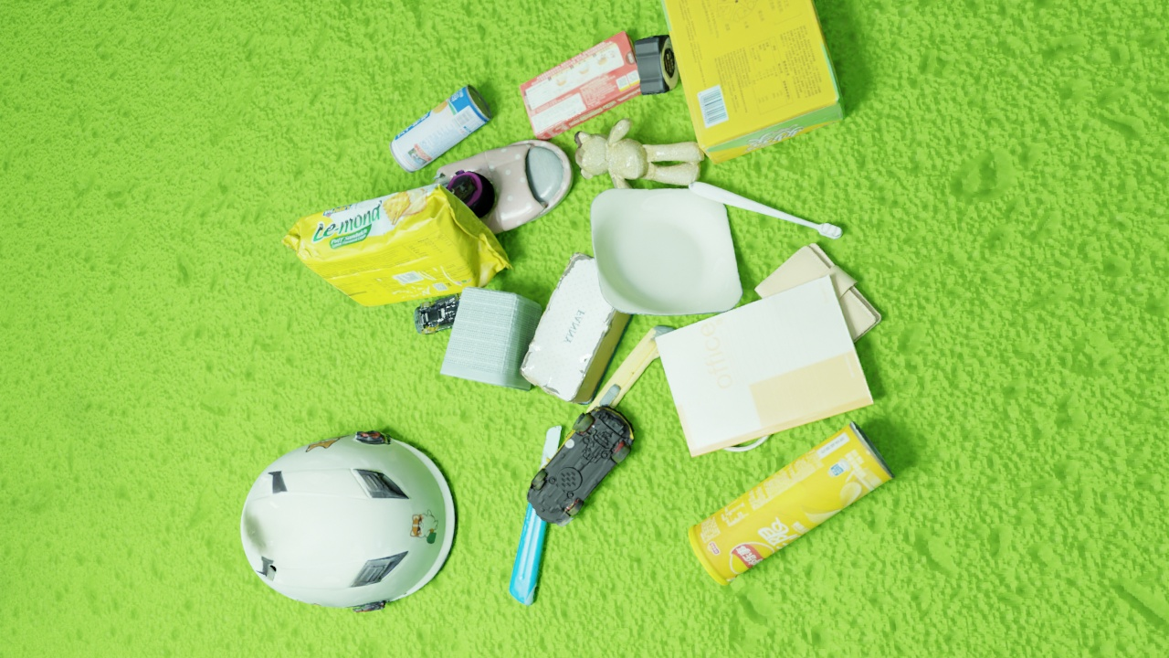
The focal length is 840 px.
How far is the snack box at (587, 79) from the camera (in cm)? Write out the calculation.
Opposite edges: (527, 113), (635, 60)
True size ~ 15.0 cm
Size in pixels = sqrt((635 - 527)**2 + (113 - 60)**2) = 120 px
Distance from the camera = focal length * true size / size in pixels = 840 * 15.0 / 120 = 105.0 cm
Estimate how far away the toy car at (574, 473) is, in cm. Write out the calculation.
Opposite edges: (620, 413), (541, 519)
True size ~ 15.5 cm
Size in pixels = sqrt((620 - 541)**2 + (519 - 413)**2) = 132 px
Distance from the camera = focal length * true size / size in pixels = 840 * 15.5 / 132 = 98.6 cm
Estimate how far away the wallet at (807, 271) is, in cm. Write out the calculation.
Opposite edges: (780, 265), (858, 339)
True size ~ 11.7 cm
Size in pixels = sqrt((858 - 780)**2 + (339 - 265)**2) = 108 px
Distance from the camera = focal length * true size / size in pixels = 840 * 11.7 / 108 = 91.0 cm
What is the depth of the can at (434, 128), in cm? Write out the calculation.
Opposite edges: (395, 161), (483, 98)
True size ~ 14.1 cm
Size in pixels = sqrt((483 - 395)**2 + (161 - 98)**2) = 108 px
Distance from the camera = focal length * true size / size in pixels = 840 * 14.1 / 108 = 109.7 cm
